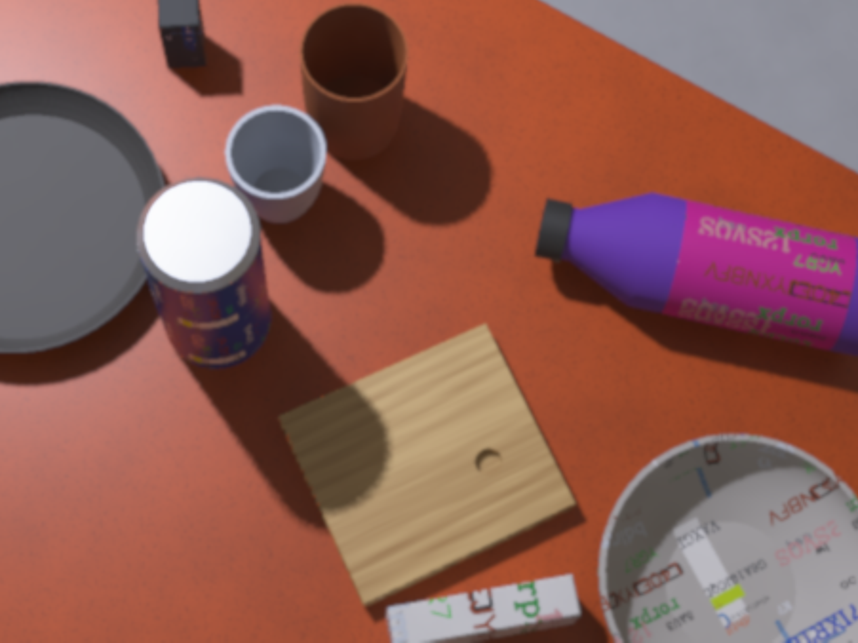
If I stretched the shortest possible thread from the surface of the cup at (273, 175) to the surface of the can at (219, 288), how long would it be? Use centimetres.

About 2.2 centimeters.

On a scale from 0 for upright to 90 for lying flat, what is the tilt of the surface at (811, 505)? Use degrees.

About 53 degrees.

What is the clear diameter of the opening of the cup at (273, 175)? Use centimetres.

About 4.4 centimeters.

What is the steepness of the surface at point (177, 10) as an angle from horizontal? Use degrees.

About 0 degrees.

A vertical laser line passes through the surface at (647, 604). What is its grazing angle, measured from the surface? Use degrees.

About 65 degrees.

